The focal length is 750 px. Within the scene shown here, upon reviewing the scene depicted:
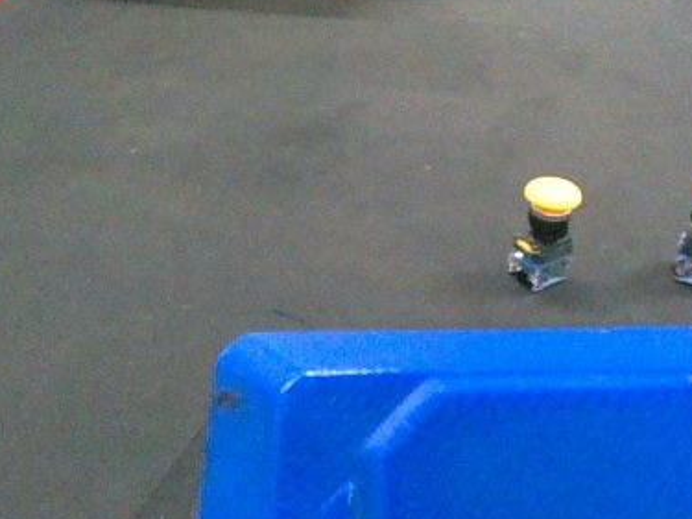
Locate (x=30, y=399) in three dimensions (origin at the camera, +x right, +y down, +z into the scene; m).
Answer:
(-0.190, 0.085, 0.464)

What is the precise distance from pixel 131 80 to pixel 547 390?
0.880 meters

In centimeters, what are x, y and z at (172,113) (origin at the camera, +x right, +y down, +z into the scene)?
(-18.3, -15.5, 79.7)

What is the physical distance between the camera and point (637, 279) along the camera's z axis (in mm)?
562

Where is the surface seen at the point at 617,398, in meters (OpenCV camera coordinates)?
(0.023, 0.012, 0.061)

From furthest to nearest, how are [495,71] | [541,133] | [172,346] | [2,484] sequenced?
[495,71]
[541,133]
[172,346]
[2,484]

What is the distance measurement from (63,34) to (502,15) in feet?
2.039

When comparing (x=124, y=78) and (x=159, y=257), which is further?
(x=124, y=78)

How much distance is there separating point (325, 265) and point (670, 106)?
51.6cm

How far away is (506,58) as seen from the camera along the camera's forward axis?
3.155 ft

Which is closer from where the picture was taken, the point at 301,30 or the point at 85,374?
the point at 85,374

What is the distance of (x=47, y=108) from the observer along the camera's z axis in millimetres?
806

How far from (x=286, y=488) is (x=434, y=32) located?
1.038 meters

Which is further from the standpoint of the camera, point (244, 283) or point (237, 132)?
point (237, 132)

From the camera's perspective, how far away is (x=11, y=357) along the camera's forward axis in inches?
19.45

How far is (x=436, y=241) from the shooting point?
60.4 centimetres

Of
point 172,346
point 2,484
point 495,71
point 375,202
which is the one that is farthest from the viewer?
point 495,71

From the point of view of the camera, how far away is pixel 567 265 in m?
0.551

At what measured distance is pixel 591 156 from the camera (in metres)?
0.741

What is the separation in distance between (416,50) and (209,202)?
44.3 cm

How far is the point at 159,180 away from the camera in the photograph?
0.683 metres

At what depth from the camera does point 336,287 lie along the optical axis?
21.86 inches

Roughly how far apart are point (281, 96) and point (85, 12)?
410mm
